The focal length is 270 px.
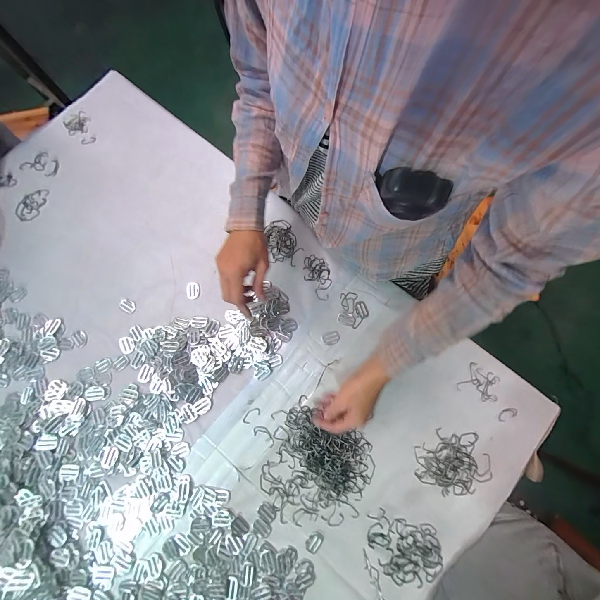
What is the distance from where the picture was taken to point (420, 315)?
0.350m

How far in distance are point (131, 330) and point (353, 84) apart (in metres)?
0.549

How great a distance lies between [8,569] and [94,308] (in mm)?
433

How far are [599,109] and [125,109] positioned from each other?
84.3cm

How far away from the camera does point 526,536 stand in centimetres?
43.7

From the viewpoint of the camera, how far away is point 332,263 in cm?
55.7

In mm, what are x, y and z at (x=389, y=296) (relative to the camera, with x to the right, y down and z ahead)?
(179, -6, 540)

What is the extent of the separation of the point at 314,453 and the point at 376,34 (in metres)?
0.529

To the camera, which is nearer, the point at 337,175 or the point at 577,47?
the point at 577,47

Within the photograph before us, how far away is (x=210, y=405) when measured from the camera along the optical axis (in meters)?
0.512

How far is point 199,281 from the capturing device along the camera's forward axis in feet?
1.833

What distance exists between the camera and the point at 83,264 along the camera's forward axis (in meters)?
0.564

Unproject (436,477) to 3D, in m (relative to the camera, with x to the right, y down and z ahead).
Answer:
(0.242, 0.315, 0.478)

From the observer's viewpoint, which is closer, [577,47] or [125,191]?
[577,47]

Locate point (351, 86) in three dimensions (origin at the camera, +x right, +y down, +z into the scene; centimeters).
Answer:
(3.8, -15.7, 19.8)

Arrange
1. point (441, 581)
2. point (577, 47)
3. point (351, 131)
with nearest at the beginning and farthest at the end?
point (577, 47) < point (351, 131) < point (441, 581)

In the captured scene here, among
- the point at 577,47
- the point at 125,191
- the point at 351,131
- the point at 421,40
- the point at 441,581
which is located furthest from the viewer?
the point at 125,191

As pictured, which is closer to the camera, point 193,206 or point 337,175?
point 337,175

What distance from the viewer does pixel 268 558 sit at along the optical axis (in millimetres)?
459

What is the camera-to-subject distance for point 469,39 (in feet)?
0.472

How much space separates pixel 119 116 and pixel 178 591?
970 mm

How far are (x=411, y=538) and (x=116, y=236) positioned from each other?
2.657ft

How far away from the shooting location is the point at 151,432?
0.498 meters
